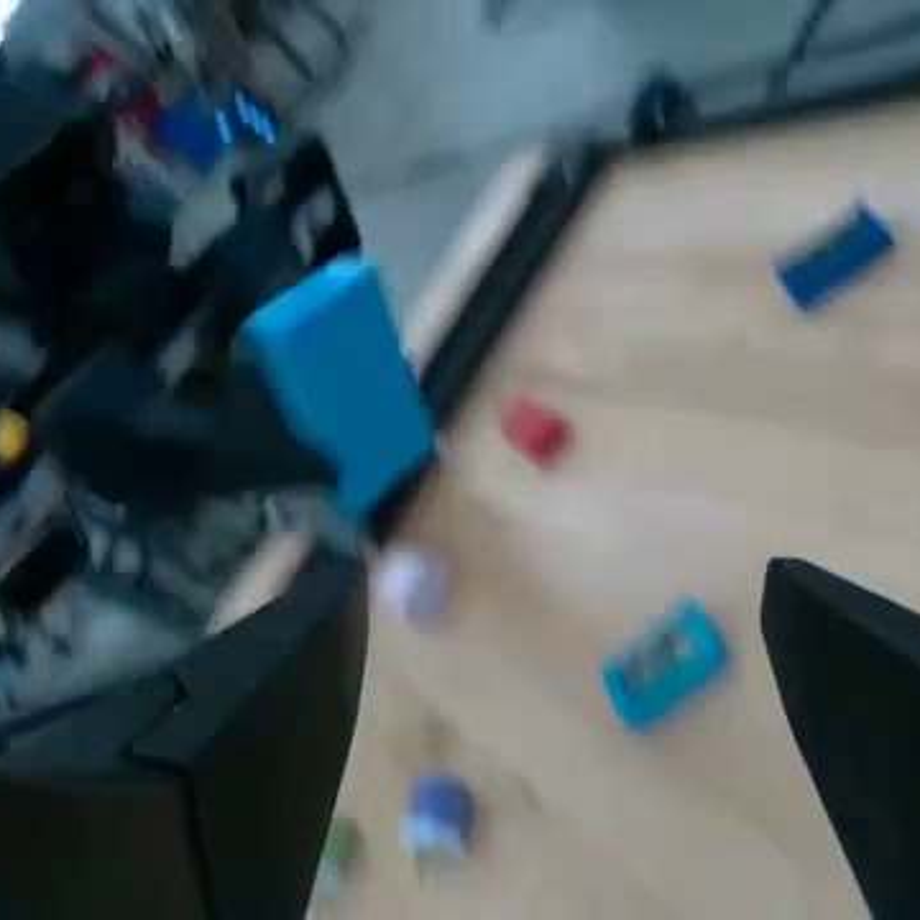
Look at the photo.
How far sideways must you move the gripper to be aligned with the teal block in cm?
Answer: left by 5.1
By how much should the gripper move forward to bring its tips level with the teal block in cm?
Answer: 11.6
